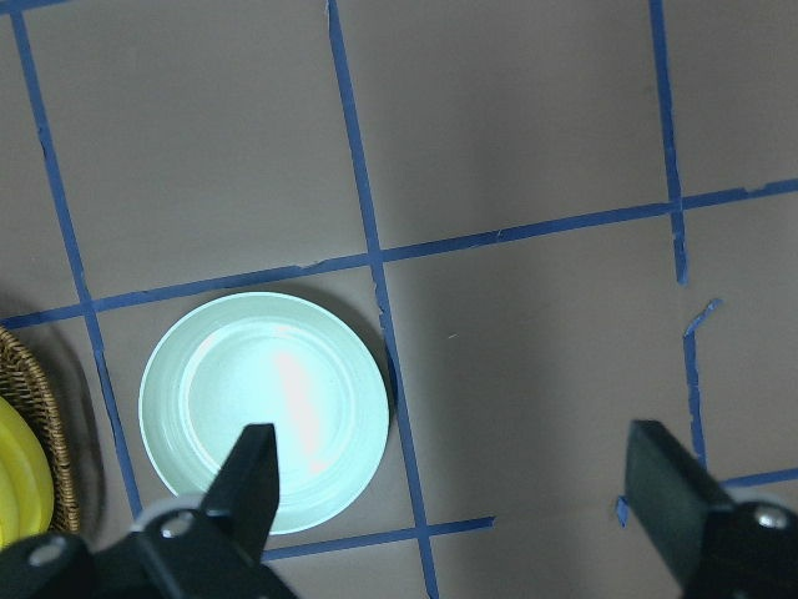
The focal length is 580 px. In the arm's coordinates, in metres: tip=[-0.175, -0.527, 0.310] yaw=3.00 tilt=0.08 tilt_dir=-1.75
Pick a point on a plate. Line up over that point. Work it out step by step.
Plate: at (263, 409)
Spot straight below the gripper: (431, 297)
Error right in the picture ≈ -0.139 m
Error up in the picture ≈ -0.090 m
Picture right, in the arm's axes = (cos(yaw), sin(yaw)) = (cos(3.00), sin(3.00)) = (-0.990, 0.141)
Picture up, in the arm's axes = (-sin(yaw), cos(yaw)) = (-0.141, -0.990)
Move = error right * picture right + error up * picture up = -0.139 * (-0.990, 0.141) + (-0.090) * (-0.141, -0.990) = (0.150, 0.070) m
Target = tip + move = (-0.175, -0.527) + (0.150, 0.070) = (-0.025, -0.457) m
Length of the move = sqrt(0.150^2 + 0.070^2) = 0.166 m
Lined up already (within 0.02 m)? 0.166 >= 0.02, so no
